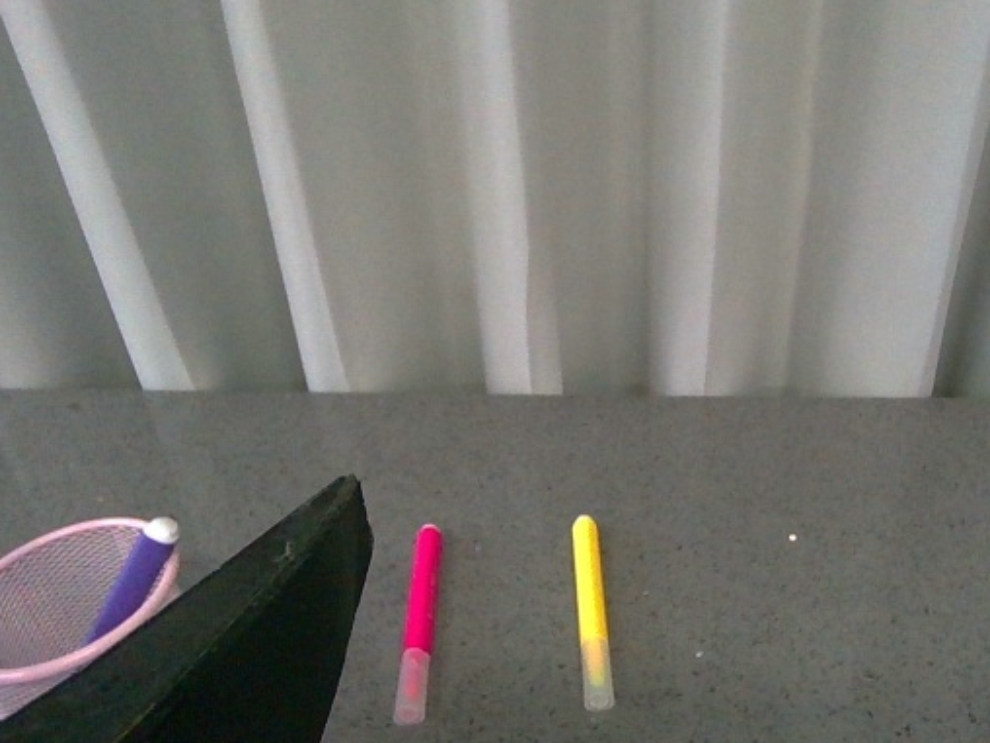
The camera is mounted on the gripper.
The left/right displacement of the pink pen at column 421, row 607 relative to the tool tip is 12 cm left.
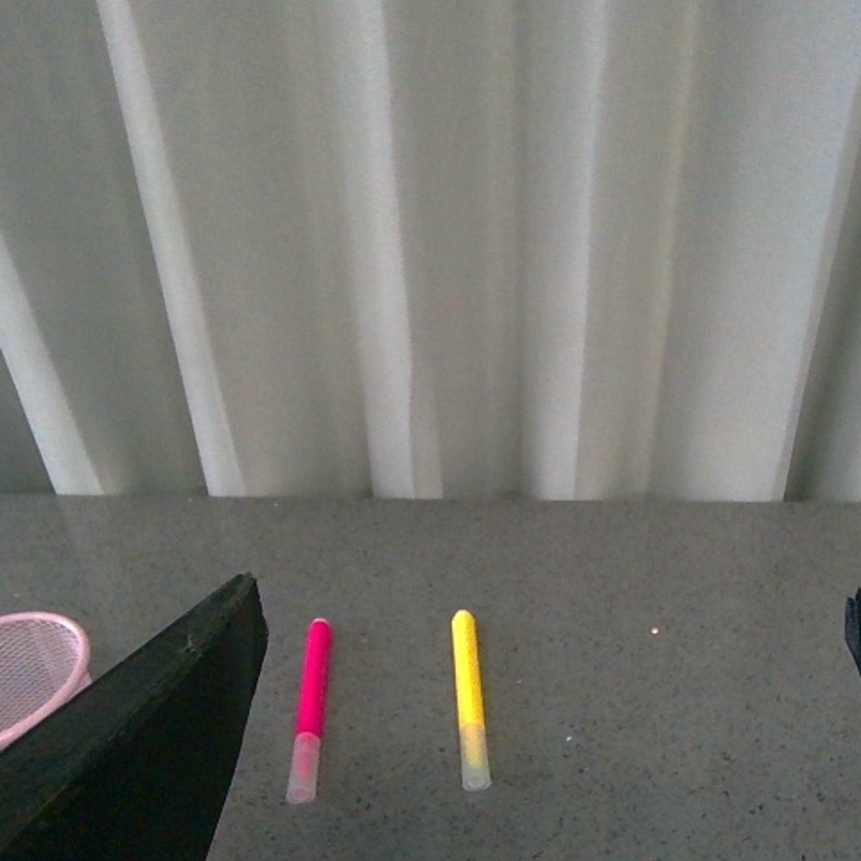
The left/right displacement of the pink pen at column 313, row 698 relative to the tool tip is 12 cm left.
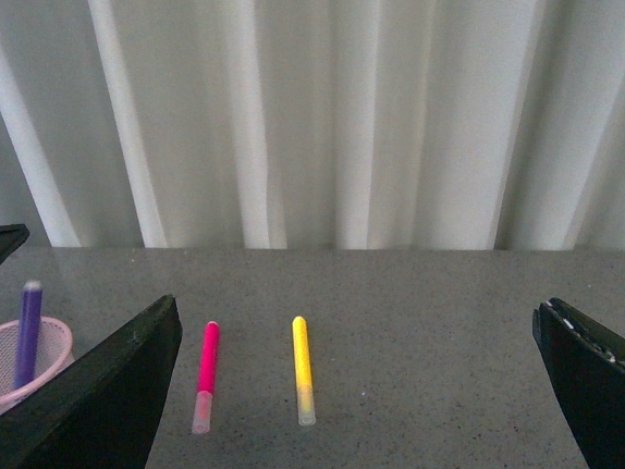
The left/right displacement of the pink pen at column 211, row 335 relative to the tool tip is 12 cm left.
